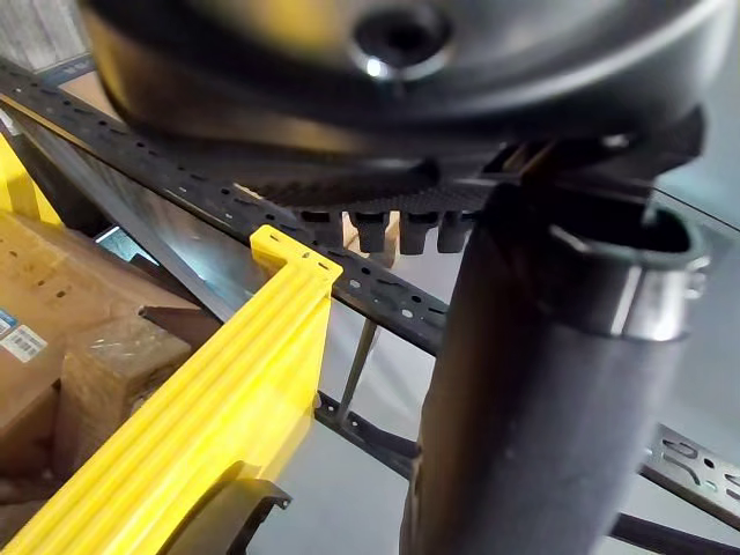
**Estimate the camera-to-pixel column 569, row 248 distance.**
I'd estimate 0.041 metres.

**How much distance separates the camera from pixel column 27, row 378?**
It's 0.422 metres away.

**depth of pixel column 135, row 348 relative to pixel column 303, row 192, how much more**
Around 0.362 metres, I think.

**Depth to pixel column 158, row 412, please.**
0.229 metres from the camera.

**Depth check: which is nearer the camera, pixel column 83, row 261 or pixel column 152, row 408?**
It looks like pixel column 152, row 408 is nearer.

